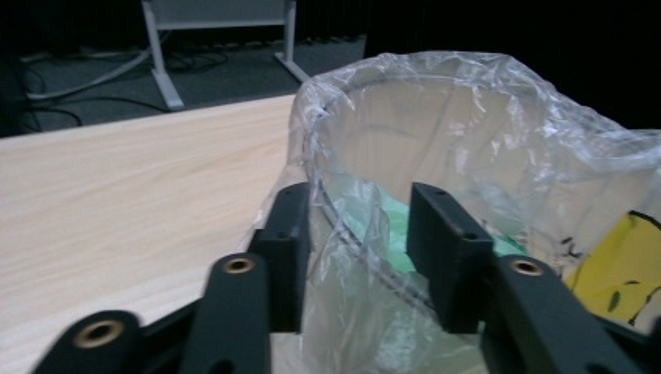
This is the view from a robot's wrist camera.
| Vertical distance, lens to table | 0.231 metres |
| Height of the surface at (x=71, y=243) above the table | 0.000 metres |
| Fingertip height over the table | 0.151 metres |
